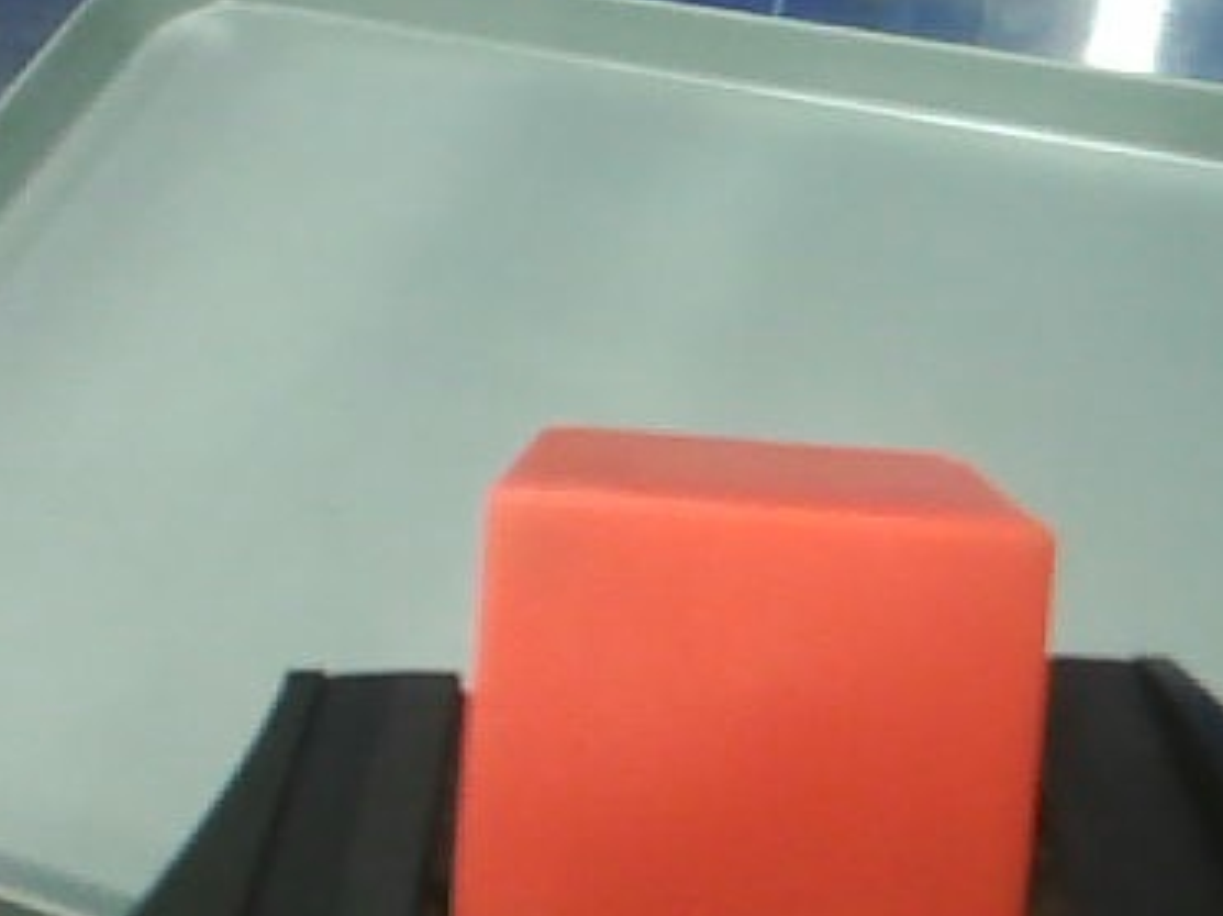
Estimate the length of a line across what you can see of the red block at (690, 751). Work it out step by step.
Real size ≈ 3.3 cm
Opposite edges: (462, 736), (1041, 776)
Apparent size = √((1041 - 462)² + (776 - 736)²) = 580 px
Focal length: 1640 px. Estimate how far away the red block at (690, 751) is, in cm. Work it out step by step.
Depth = focal length × real size / apparent size = 1640 × 3.3 / 580 = 9.3 cm
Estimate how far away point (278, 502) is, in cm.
33.6
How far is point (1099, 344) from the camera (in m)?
0.34
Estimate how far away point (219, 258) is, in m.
0.38
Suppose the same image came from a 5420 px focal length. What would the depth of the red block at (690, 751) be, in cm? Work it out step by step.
Depth = focal length × real size / apparent size = 5420 × 3.3 / 580 = 30.8 cm
